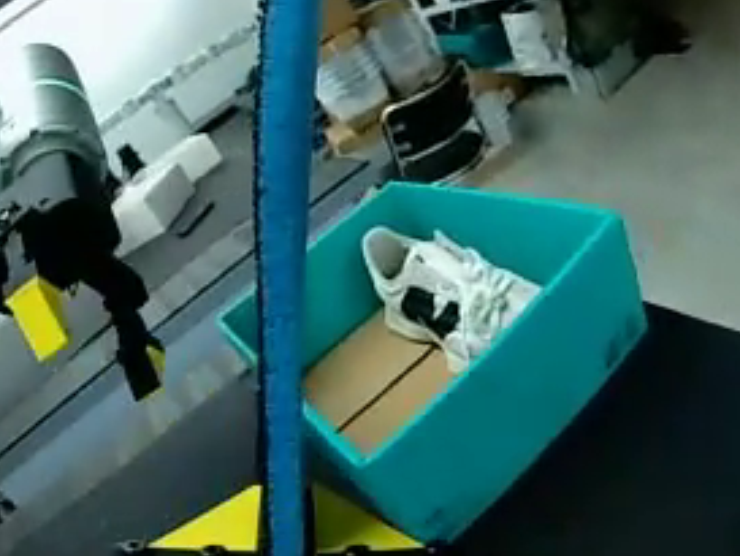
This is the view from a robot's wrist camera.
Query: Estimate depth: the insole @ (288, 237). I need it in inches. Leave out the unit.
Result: 3.1
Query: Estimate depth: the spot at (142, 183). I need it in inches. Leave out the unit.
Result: 82.7
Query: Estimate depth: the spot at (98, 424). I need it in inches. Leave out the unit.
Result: 42.0
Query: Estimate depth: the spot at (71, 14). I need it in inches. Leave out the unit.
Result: 146.8
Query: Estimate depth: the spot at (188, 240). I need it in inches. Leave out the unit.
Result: 62.7
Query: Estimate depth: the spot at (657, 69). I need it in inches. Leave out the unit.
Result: 109.6
